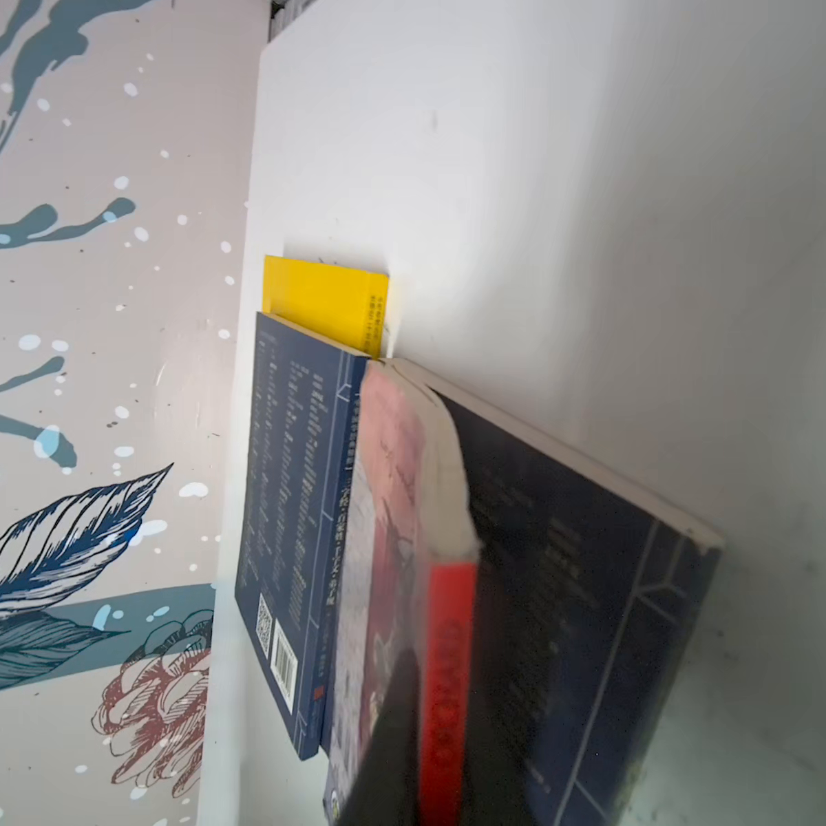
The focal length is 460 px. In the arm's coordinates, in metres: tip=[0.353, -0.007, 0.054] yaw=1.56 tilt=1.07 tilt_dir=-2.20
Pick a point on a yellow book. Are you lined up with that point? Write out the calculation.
Yellow book: at (330, 299)
Spot straight below the gripper: (556, 633)
Gap right in the picture ≈ -0.129 m
Gap up in the picture ≈ 0.108 m
Picture right, in the arm's axes = (cos(yaw), sin(yaw)) = (cos(1.56), sin(1.56)) = (0.011, 1.000)
Picture up, in the arm's axes = (-sin(yaw), cos(yaw)) = (-1.000, 0.011)
Move = gap right × picture right + gap up × picture up = -0.129 × (0.011, 1.000) + 0.108 × (-1.000, 0.011) = (-0.109, -0.128) m
Goal = tip + move = (0.353, -0.007) + (-0.109, -0.128) = (0.244, -0.135) m
Distance to move = √((-0.109)² + (-0.128)²) = 0.168 m
Lined up (within 0.02 m)? 0.168 ≥ 0.02, so no
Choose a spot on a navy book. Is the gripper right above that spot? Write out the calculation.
Navy book: at (307, 371)
Spot straight below the gripper: (556, 633)
Gap right in the picture ≈ -0.134 m
Gap up in the picture ≈ 0.075 m
Picture right, in the arm's axes = (cos(yaw), sin(yaw)) = (cos(1.56), sin(1.56)) = (0.011, 1.000)
Picture up, in the arm's axes = (-sin(yaw), cos(yaw)) = (-1.000, 0.011)
Move = gap right × picture right + gap up × picture up = -0.134 × (0.011, 1.000) + 0.075 × (-1.000, 0.011) = (-0.076, -0.133) m
Goal = tip + move = (0.353, -0.007) + (-0.076, -0.133) = (0.277, -0.140) m
Distance to move = √((-0.076)² + (-0.133)²) = 0.153 m
Lined up (within 0.02 m)? 0.153 ≥ 0.02, so no
